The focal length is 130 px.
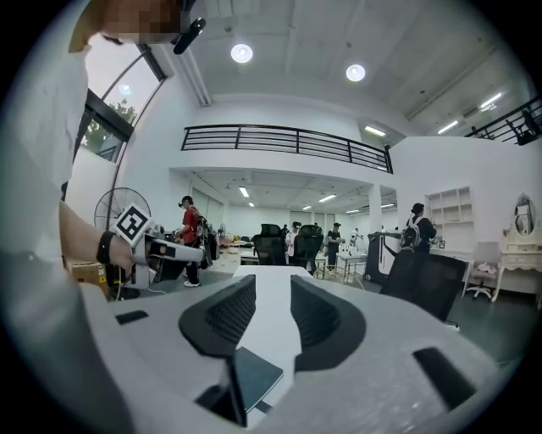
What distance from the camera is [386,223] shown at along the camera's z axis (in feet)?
15.886

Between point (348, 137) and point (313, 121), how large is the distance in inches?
47.95

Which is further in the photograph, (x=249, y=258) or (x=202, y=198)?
(x=202, y=198)

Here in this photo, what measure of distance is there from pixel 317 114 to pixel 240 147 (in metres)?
2.720

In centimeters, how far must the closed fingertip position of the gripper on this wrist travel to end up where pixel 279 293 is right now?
70.0

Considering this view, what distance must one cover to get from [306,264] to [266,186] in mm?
3276

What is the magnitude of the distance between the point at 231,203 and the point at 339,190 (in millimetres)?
4612

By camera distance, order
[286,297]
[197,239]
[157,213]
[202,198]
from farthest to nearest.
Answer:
[202,198]
[157,213]
[197,239]
[286,297]

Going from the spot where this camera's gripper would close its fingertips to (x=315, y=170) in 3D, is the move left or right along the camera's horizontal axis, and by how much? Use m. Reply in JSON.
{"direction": "right", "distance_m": 1.009}

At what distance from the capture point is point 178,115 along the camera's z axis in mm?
2446

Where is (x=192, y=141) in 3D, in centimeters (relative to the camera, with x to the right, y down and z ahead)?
(-227.3, -201.3, 295.7)

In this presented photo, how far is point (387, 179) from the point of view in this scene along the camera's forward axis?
2.985 m

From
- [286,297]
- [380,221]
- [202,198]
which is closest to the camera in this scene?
[286,297]

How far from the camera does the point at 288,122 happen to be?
3.235 m

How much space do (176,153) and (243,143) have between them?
1.861 m

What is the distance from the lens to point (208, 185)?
484.2 centimetres

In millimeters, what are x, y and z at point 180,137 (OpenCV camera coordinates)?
(-2651, -2168, 2851)

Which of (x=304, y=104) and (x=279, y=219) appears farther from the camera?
(x=279, y=219)

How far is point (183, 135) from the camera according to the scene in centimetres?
292.9

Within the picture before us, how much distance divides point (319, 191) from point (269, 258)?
3.863 meters

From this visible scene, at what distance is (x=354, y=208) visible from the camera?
5.463 meters

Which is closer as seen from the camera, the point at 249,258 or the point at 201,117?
the point at 249,258

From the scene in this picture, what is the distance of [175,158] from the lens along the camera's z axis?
8.965 ft

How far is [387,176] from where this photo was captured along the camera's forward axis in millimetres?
2997

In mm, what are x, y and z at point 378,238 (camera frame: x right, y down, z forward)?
(2288, 550, 2253)

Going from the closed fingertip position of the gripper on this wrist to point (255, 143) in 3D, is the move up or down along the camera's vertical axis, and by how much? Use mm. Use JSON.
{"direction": "up", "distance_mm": 1861}

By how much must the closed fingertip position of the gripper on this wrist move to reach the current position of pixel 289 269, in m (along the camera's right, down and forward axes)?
(0.152, 0.462, 0.981)
